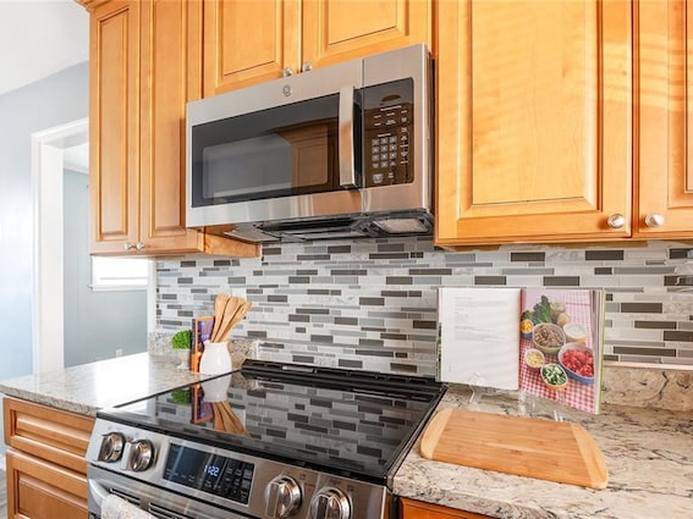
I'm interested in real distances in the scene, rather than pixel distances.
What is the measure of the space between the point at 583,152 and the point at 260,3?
106cm

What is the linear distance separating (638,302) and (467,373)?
1.70 feet

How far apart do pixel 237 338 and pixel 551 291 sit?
1190 mm

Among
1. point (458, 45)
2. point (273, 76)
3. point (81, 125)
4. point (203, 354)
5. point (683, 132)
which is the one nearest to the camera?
point (683, 132)

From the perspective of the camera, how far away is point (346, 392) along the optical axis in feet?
4.48

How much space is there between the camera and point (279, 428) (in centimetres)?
103

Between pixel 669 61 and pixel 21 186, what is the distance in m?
3.44

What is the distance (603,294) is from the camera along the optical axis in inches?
40.9

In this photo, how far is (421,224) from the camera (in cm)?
123

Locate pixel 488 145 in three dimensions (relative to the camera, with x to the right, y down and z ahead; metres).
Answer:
(0.35, -0.28, 1.04)

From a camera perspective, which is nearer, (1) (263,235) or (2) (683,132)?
(2) (683,132)

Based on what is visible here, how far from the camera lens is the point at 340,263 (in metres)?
1.55

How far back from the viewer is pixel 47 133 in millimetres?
2598

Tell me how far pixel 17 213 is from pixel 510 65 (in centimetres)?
318

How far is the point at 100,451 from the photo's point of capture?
42.6 inches

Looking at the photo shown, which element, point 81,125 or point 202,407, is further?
point 81,125

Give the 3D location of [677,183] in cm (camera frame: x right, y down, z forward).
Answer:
(71, -16, 91)

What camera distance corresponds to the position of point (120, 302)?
14.3ft

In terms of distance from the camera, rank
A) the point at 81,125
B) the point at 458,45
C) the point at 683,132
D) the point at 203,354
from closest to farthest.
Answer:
1. the point at 683,132
2. the point at 458,45
3. the point at 203,354
4. the point at 81,125

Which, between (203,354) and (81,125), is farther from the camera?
(81,125)

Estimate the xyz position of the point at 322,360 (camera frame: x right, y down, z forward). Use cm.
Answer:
(-9, 39, 158)

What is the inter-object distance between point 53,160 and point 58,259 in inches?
25.5

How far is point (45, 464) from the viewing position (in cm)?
132
